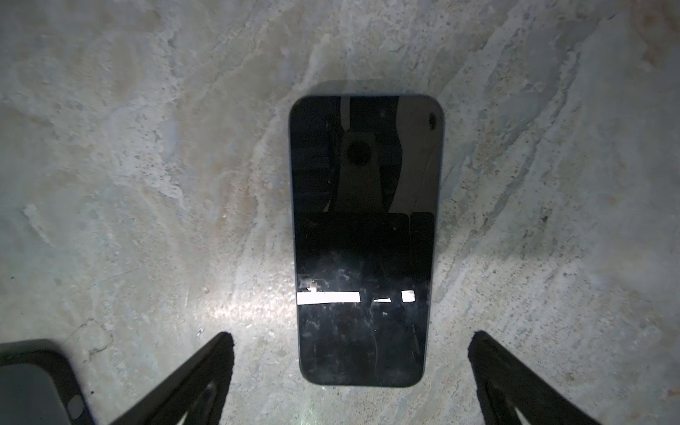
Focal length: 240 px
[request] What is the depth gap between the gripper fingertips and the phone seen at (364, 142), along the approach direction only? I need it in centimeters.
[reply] approx. 5 centimeters
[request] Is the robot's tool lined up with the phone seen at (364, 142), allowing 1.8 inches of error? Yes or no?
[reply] no
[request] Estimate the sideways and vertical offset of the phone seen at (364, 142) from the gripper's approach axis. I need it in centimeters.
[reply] right 1 centimeter and up 6 centimeters
